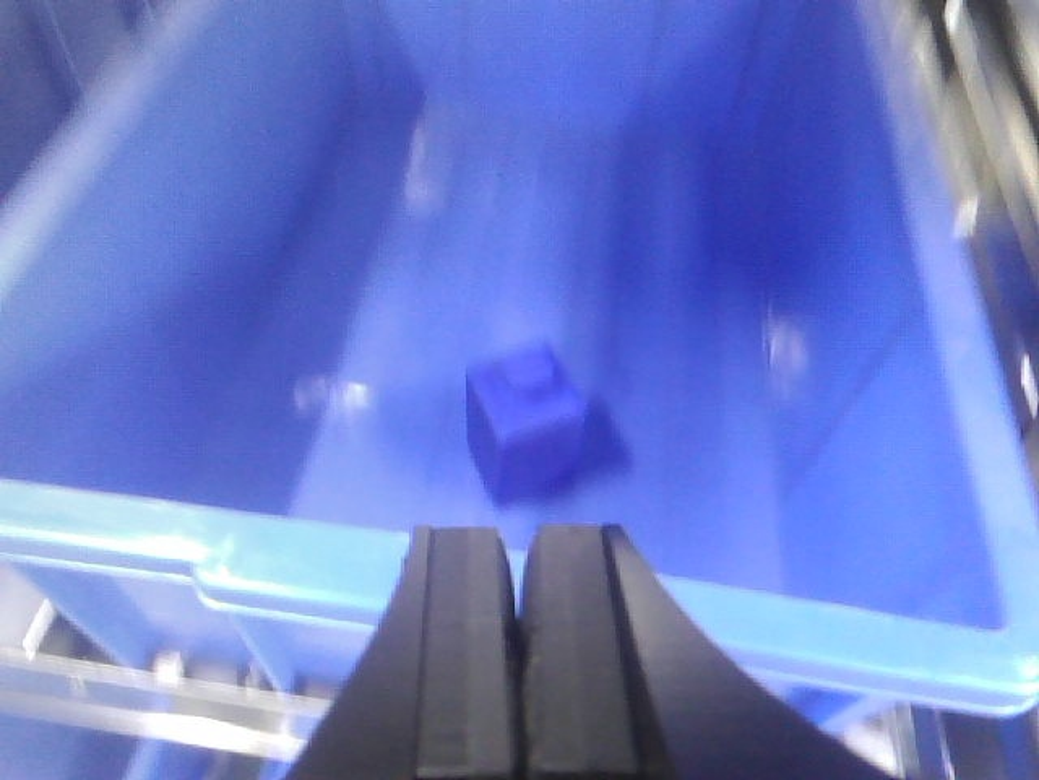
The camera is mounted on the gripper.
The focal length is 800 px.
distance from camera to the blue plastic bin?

Approximately 46.8 centimetres.

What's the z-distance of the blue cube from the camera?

Approximately 35.8 centimetres.

